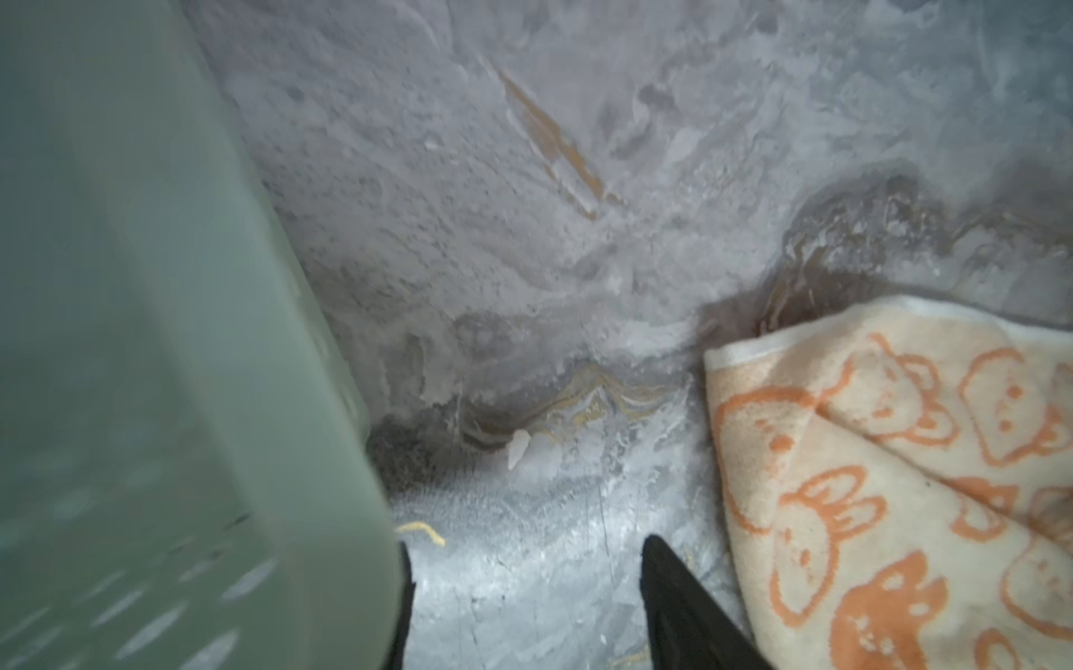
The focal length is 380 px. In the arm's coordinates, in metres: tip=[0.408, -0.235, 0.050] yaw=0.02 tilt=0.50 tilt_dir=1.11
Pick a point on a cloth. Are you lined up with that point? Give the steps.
Cloth: at (892, 431)
Spot straight below the gripper: (496, 504)
Gap right in the picture ≈ 0.160 m
Gap up in the picture ≈ 0.016 m
Picture right, in the arm's axes = (cos(yaw), sin(yaw)) = (cos(0.02), sin(0.02)) = (1.000, 0.020)
Picture up, in the arm's axes = (-sin(yaw), cos(yaw)) = (-0.020, 1.000)
Move = gap right · picture right + gap up · picture up = 0.160 · (1.000, 0.020) + 0.016 · (-0.020, 1.000) = (0.160, 0.019) m
Goal = tip + move = (0.408, -0.235) + (0.160, 0.019) = (0.568, -0.216) m
Distance to move = √(0.160² + 0.019²) = 0.161 m
Lined up (within 0.02 m)? 0.161 ≥ 0.02, so no
